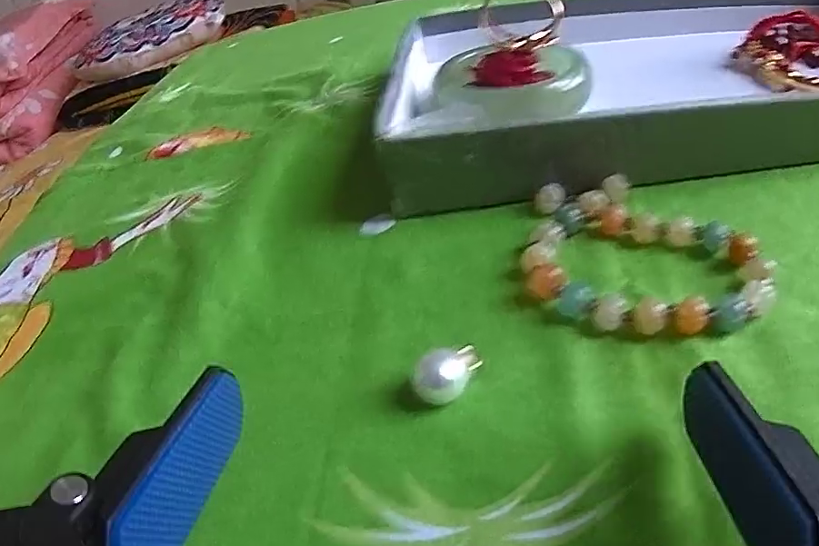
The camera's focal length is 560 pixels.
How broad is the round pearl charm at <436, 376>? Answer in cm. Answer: About 1.4 cm across.
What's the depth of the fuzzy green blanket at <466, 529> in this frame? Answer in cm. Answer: It's roughly 10.8 cm from the lens.
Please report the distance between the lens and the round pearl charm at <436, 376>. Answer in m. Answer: Roughly 0.134 m.
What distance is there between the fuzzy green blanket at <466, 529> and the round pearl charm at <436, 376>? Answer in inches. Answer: roughly 1.5 in
